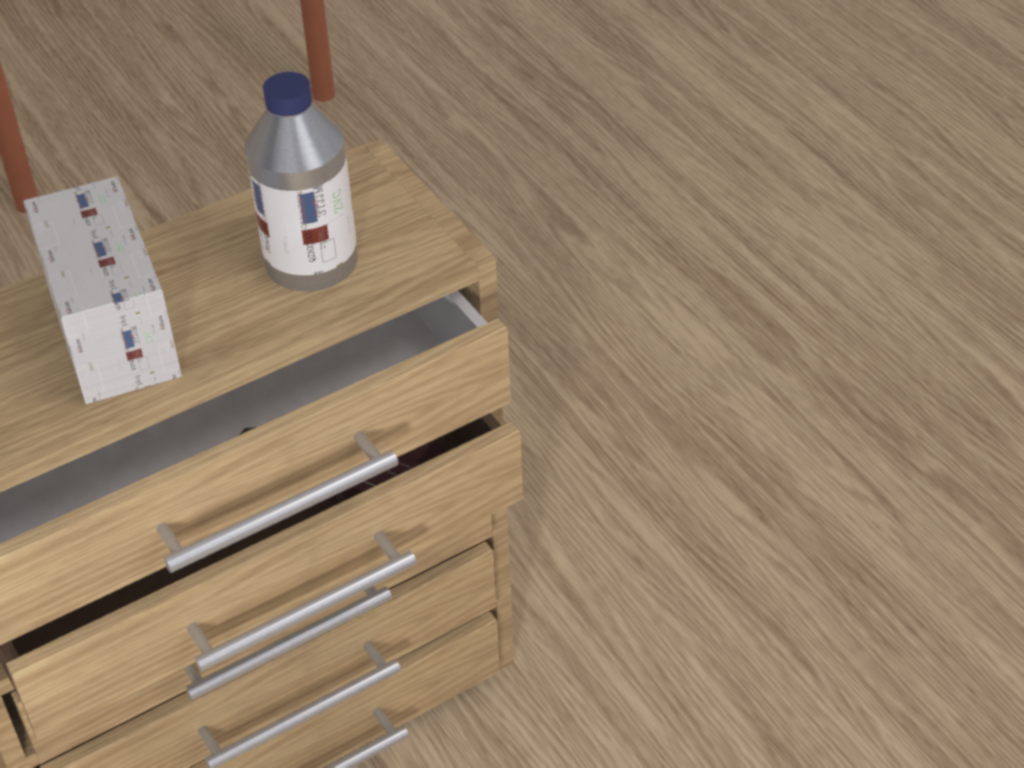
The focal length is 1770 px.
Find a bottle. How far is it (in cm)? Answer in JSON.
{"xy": [301, 189], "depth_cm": 114.3}
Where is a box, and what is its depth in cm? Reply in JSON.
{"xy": [103, 289], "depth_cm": 109.8}
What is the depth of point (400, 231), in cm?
124.7
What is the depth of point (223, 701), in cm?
134.3
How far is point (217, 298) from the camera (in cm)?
120.3
